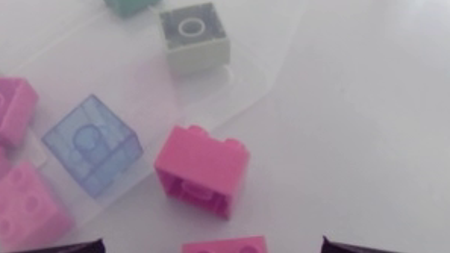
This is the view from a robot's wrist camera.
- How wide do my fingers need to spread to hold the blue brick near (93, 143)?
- 0.036 m
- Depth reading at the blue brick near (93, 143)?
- 0.140 m
